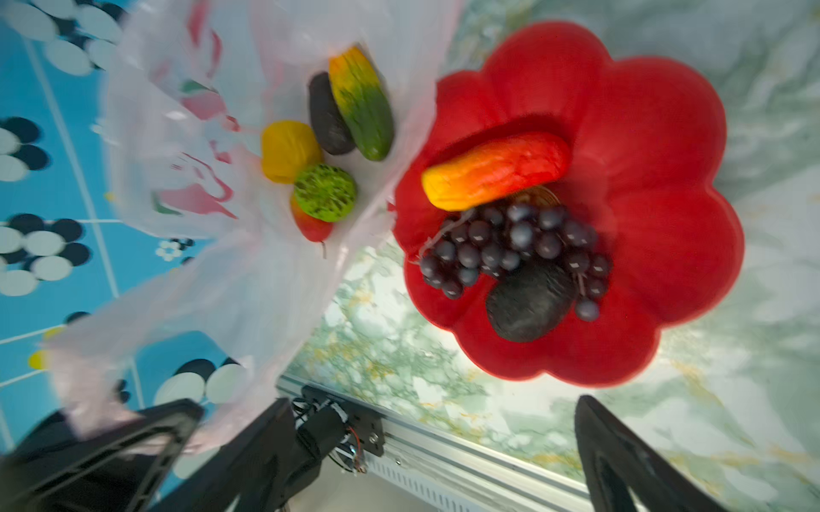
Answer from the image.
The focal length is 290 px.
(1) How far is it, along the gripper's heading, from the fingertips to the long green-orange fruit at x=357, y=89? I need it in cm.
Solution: 26.3 cm
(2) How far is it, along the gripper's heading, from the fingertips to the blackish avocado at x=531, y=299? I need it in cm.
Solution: 11.8 cm
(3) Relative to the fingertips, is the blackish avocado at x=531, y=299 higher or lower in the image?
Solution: higher
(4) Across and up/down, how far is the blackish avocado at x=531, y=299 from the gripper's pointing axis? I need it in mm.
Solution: 78 mm to the right / 40 mm down
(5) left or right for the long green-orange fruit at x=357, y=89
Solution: left
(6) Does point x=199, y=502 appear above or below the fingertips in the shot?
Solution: below
